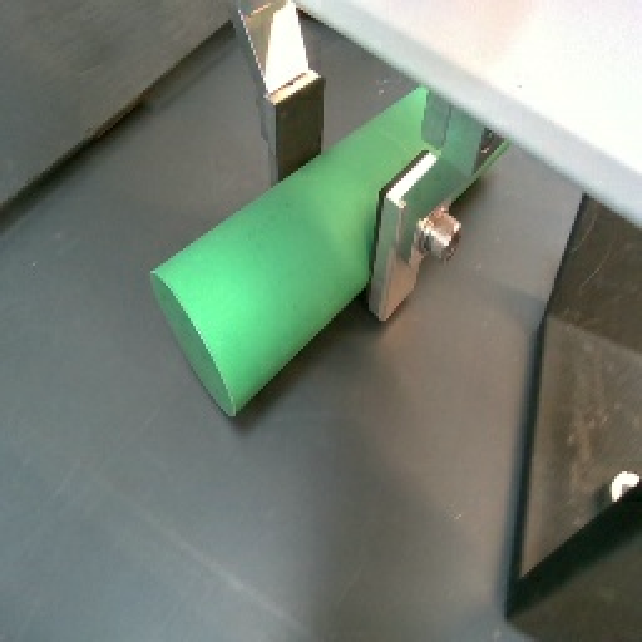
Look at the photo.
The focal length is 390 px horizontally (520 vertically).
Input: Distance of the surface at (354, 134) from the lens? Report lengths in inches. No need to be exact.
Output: 7in
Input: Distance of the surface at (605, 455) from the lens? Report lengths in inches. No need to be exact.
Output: 4in
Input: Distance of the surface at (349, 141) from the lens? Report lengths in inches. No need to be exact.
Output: 6in
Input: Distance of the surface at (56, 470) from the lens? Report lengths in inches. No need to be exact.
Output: 4in
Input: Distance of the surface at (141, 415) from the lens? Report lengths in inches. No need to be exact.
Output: 5in
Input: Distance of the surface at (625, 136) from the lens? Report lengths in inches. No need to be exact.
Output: 2in
